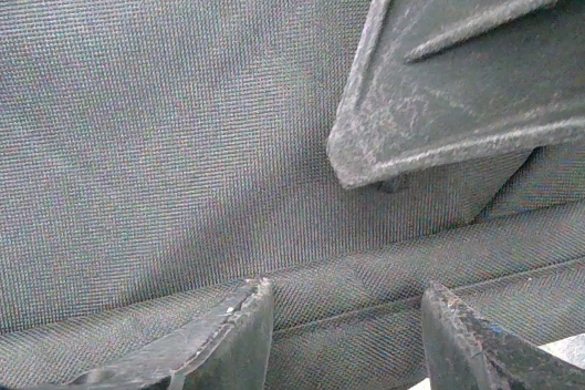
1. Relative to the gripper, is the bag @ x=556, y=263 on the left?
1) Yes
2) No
2
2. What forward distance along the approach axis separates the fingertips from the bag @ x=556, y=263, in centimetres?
1.4 cm
